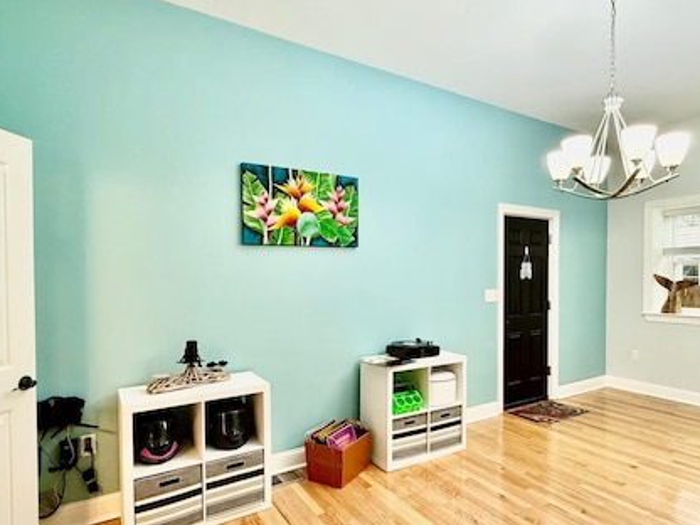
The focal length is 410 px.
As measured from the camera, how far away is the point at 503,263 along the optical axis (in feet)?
12.5

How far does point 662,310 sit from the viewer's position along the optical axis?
4.11m

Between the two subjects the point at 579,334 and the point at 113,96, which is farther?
the point at 579,334

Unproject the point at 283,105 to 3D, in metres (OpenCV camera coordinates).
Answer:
(-0.42, -1.04, 2.85)

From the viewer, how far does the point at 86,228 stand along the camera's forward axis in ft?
7.63

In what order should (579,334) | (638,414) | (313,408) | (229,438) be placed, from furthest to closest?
(579,334) > (638,414) > (313,408) > (229,438)

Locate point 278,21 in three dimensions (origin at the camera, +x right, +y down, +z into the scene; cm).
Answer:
(-41, -148, 268)

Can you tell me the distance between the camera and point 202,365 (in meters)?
2.52

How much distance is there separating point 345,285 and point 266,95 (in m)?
1.38

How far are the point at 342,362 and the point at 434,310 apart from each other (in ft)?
3.10

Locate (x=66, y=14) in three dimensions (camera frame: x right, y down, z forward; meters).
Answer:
(-1.45, -1.28, 2.36)

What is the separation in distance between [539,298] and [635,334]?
1317mm

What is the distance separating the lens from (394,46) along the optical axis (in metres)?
2.89

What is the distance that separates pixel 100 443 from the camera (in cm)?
231

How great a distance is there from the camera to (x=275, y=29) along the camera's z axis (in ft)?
9.09

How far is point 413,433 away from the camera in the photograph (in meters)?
2.85

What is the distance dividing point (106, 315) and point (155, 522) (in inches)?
43.0

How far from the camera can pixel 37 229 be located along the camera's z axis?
7.34ft

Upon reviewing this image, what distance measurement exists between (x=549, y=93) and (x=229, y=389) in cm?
343

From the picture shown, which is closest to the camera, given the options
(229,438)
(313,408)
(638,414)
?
(229,438)

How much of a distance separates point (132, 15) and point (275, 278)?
1670mm

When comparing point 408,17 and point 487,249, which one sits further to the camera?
point 487,249

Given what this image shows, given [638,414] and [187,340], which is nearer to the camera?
[187,340]
